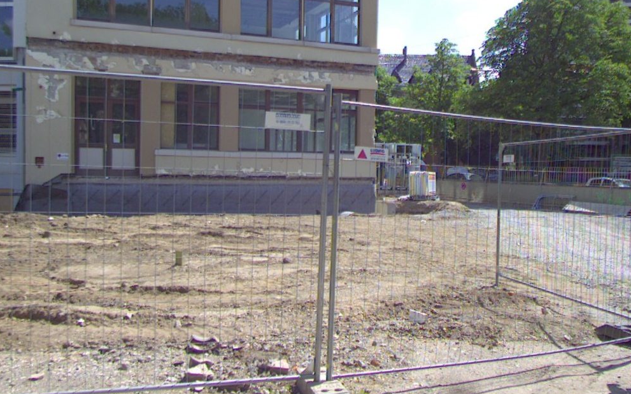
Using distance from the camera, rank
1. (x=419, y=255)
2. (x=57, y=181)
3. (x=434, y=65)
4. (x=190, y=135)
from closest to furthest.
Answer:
(x=419, y=255), (x=57, y=181), (x=190, y=135), (x=434, y=65)

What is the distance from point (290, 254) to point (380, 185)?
18.9 metres

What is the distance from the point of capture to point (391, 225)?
16.6 m

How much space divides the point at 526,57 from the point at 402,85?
1161cm

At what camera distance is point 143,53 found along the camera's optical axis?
22.3 metres

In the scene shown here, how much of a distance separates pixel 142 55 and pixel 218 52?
273 centimetres

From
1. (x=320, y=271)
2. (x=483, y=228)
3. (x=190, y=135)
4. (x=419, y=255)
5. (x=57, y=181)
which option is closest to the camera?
(x=320, y=271)

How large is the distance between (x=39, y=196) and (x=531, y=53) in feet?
81.7

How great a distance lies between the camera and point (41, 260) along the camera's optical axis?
9.87 metres

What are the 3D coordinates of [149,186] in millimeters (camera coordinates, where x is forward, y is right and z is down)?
(22563, -5940, -352)

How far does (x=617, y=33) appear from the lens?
34377 millimetres

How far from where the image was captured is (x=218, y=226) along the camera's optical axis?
48.4 ft

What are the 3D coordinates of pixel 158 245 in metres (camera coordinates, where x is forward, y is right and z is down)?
(11.31, -2.80, 0.83)

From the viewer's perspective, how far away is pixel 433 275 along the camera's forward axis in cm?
921

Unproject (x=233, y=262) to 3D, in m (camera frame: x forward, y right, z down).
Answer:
(9.65, -1.24, 0.96)

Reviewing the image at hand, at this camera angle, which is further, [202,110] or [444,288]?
[202,110]

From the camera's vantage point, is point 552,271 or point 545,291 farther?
point 552,271

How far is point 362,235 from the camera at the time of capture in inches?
573

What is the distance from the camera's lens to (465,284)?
891 centimetres

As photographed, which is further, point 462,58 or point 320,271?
point 462,58

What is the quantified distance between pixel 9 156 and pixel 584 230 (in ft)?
74.1

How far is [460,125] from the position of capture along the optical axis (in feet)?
119

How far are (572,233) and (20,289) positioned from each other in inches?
537
